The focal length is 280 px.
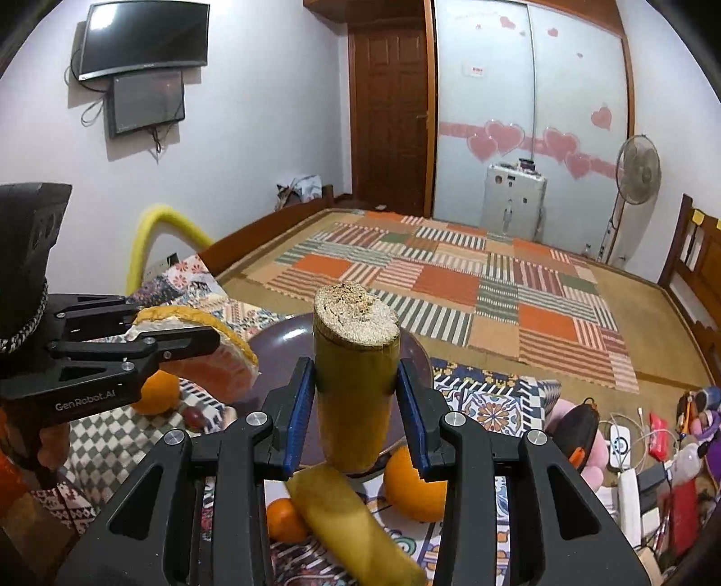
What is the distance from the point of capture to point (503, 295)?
0.714m

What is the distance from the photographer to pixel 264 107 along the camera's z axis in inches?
58.77

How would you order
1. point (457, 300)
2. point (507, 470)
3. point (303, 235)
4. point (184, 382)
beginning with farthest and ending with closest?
point (303, 235) > point (457, 300) > point (184, 382) > point (507, 470)

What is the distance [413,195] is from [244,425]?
272.7cm

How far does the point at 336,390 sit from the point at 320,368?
11 mm

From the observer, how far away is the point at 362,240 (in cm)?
104.1

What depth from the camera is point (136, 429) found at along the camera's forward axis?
0.200m

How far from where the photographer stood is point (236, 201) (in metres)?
1.556

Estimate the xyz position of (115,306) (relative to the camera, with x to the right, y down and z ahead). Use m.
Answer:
(-0.163, 0.005, 0.140)

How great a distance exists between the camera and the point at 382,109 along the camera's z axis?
2185 mm

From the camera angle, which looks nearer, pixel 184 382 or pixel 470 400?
pixel 470 400

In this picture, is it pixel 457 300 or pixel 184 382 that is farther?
pixel 457 300

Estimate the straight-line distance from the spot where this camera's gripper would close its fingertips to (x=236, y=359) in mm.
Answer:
96

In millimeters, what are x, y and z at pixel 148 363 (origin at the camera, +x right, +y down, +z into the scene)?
(-101, 32, 108)

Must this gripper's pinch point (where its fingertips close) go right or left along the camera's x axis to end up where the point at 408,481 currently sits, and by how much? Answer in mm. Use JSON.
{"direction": "right", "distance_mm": 34}

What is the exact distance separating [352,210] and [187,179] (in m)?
0.905

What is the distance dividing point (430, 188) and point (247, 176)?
50.34 inches

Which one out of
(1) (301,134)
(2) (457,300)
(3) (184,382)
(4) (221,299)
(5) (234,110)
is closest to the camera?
(3) (184,382)

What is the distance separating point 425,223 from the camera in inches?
46.81

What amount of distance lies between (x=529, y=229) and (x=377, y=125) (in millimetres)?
1759

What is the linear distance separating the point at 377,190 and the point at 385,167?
0.846 feet

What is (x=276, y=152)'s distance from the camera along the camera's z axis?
1.762 metres

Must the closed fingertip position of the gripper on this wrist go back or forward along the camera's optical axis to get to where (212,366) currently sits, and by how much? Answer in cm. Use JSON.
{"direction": "forward", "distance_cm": 3.9}

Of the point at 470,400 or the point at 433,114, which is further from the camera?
the point at 433,114

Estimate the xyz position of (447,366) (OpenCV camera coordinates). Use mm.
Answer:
(101, 72, 281)

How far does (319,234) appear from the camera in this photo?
110.4 cm

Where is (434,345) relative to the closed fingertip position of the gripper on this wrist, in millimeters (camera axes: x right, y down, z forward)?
(173, 62, 439)
